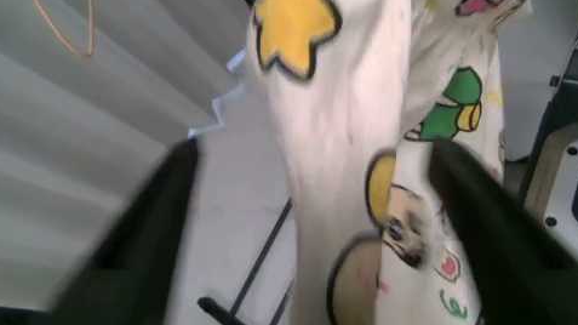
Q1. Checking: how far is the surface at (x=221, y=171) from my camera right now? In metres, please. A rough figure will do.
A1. Around 1.48 metres.

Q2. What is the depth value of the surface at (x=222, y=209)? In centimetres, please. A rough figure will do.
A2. Approximately 141 centimetres.

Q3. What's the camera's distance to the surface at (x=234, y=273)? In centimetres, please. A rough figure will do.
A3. Estimated at 129 centimetres.

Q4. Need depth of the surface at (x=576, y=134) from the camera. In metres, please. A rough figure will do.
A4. I'd say 0.32 metres.

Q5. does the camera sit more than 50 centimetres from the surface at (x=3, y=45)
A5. yes

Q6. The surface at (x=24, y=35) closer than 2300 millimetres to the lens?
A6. yes

